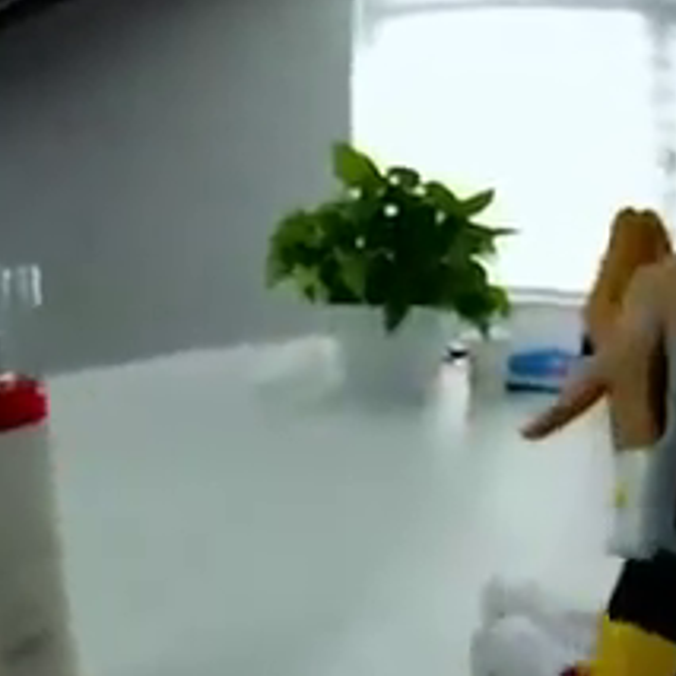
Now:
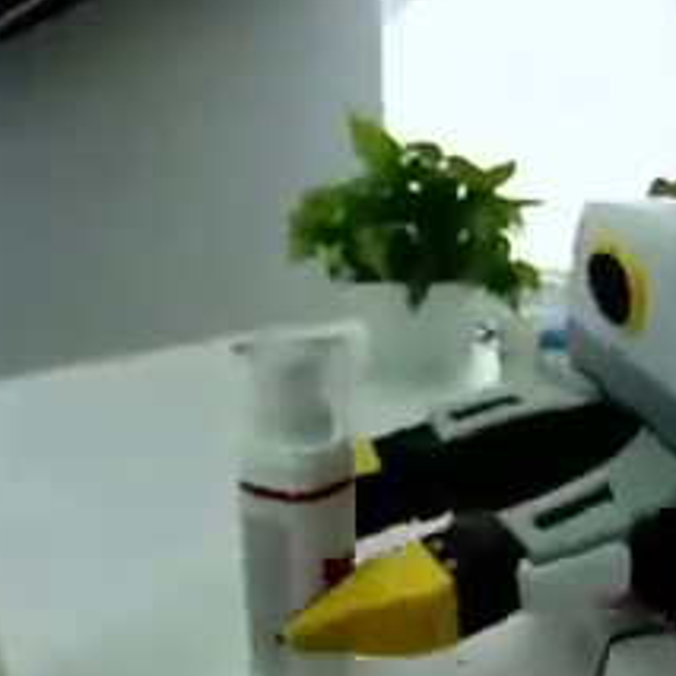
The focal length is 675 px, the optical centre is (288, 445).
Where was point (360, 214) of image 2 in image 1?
[338, 236]
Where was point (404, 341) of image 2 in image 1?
[379, 361]
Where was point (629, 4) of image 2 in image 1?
[599, 30]
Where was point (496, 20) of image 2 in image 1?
[468, 42]
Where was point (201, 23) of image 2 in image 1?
[173, 34]
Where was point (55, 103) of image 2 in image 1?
[22, 107]
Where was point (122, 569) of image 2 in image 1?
[156, 592]
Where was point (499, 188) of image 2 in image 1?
[475, 216]
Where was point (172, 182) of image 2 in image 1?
[137, 192]
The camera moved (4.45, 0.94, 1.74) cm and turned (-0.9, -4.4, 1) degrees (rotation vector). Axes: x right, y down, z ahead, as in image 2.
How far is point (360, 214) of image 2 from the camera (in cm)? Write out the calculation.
Match in image 1: (338, 236)
Lens distortion: too large to triangulate
Depth by eye ~ 95.0 cm
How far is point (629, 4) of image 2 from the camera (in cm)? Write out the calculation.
Match in image 1: (599, 30)
Lens distortion: too large to triangulate
Depth by eye ~ 182.2 cm
